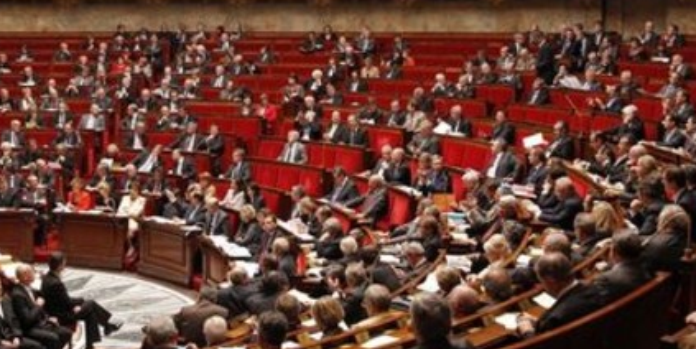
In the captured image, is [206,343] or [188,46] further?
[188,46]

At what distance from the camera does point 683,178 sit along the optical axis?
327 inches

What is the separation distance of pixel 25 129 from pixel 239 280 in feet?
34.6

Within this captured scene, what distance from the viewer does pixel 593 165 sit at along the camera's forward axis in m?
12.4

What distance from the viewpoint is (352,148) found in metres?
15.8

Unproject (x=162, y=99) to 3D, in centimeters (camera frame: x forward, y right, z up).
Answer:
(2036, -348, 140)

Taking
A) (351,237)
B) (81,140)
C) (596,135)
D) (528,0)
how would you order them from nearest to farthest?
(351,237), (596,135), (81,140), (528,0)

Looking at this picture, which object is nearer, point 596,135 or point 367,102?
point 596,135

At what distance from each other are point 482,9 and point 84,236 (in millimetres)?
12158

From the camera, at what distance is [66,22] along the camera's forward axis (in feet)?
91.8

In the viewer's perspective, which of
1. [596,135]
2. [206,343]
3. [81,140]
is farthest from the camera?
[81,140]

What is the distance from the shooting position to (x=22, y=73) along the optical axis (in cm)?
2266

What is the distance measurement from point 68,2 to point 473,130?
15275mm

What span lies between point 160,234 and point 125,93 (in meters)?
6.84

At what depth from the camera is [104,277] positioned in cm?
1515

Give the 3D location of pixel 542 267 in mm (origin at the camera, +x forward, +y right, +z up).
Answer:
(5999, 1046, -502)

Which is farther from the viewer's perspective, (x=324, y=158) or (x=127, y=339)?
(x=324, y=158)

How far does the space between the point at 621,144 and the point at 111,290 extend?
6738 mm

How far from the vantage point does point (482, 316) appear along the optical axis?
625 centimetres

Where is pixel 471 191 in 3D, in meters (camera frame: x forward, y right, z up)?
(11.83, 1.32, -0.18)

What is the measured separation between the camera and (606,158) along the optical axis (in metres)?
12.3

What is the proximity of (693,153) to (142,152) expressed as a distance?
956 centimetres

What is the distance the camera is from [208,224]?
555 inches
